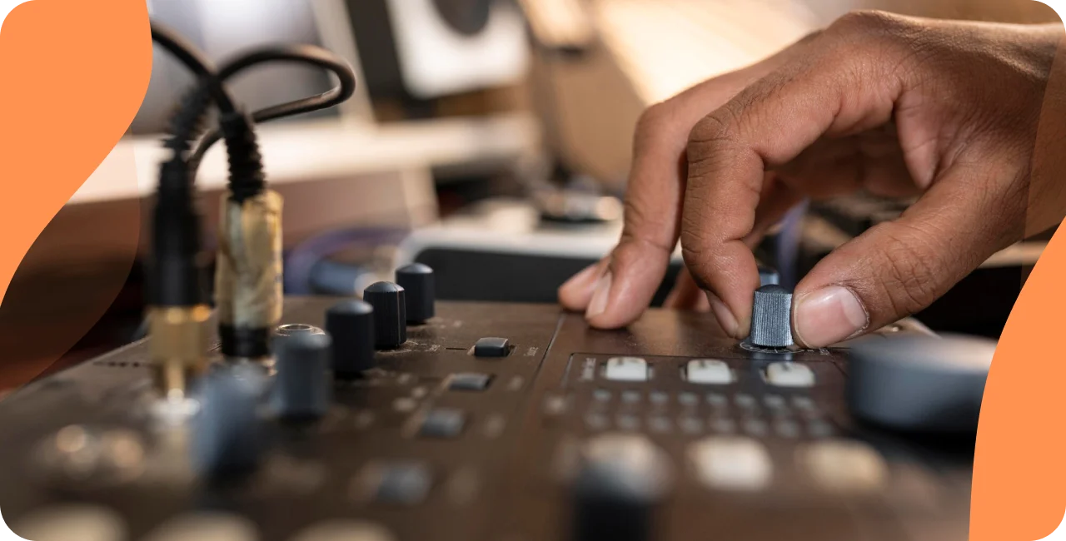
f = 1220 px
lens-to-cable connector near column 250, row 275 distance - 0.249 m
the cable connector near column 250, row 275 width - 0.013 m
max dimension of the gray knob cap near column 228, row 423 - 0.020 m
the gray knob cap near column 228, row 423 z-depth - 0.210 m
